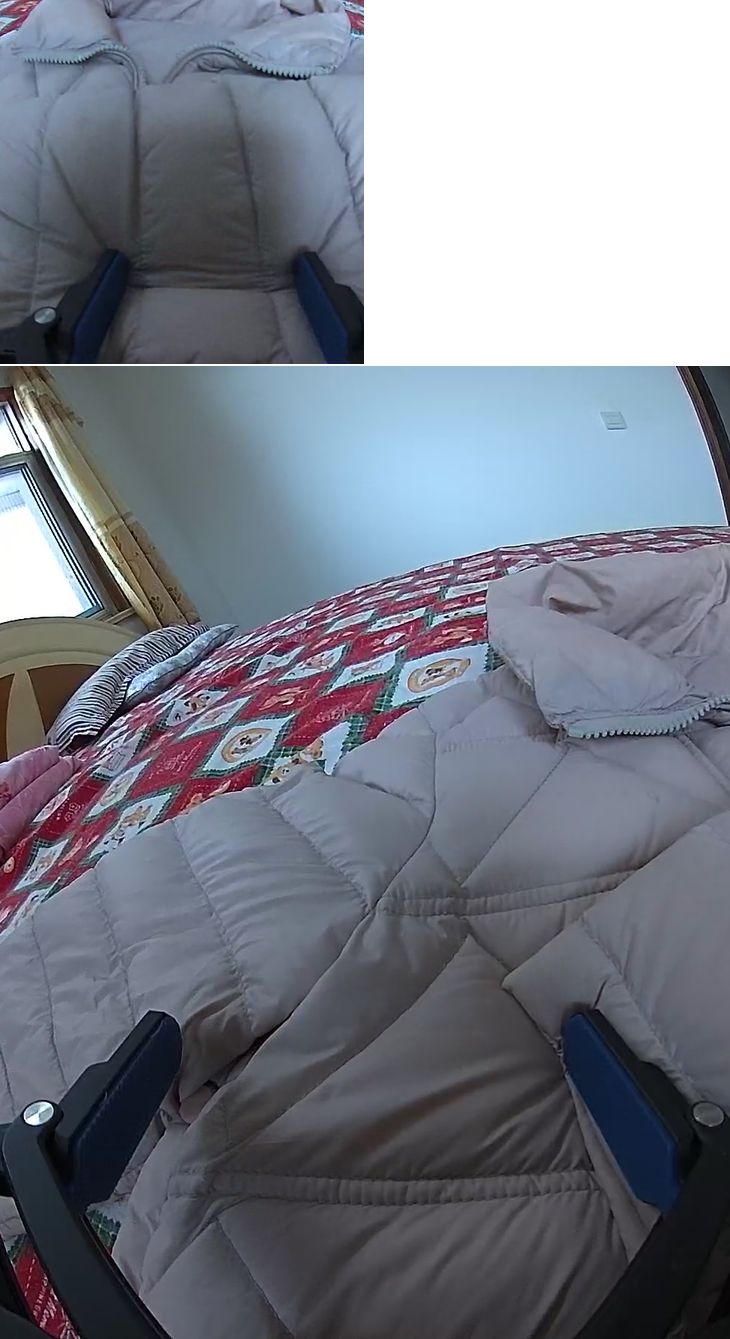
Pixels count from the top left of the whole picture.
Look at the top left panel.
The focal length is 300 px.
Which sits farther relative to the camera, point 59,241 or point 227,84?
point 227,84

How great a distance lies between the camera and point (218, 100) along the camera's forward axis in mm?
135

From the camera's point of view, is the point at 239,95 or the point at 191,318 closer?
the point at 191,318

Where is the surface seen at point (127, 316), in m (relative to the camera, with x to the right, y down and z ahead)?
(-0.019, 0.044, 0.091)

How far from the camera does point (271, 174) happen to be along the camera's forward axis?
0.11 meters

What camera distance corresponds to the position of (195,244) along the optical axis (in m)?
0.10

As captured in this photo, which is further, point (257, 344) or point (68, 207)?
point (68, 207)

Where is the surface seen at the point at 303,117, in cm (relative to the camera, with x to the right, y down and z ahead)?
(5.6, -3.0, 12.7)

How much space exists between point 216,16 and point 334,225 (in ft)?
0.74

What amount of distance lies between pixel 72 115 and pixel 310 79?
0.13 metres

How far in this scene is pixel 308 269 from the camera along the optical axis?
8.7 centimetres

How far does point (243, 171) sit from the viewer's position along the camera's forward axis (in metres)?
0.11

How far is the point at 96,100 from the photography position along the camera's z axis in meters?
0.14

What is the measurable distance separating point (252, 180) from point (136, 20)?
0.23 metres

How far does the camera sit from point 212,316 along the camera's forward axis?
0.289 feet

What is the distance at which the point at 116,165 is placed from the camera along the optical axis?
11.9cm

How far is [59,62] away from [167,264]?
0.17 m
